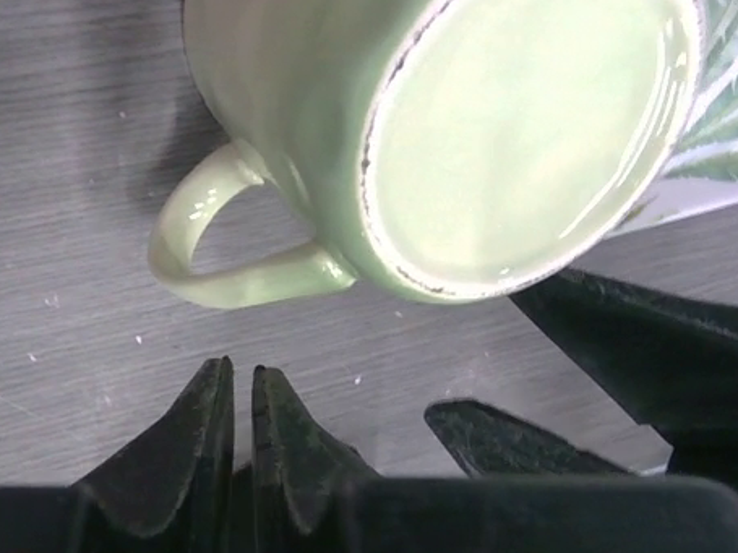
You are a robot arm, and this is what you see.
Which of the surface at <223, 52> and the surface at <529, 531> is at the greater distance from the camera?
surface at <223, 52>
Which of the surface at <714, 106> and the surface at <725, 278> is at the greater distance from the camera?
surface at <725, 278>
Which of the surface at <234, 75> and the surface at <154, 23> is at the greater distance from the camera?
surface at <154, 23>
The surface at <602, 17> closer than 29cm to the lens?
yes
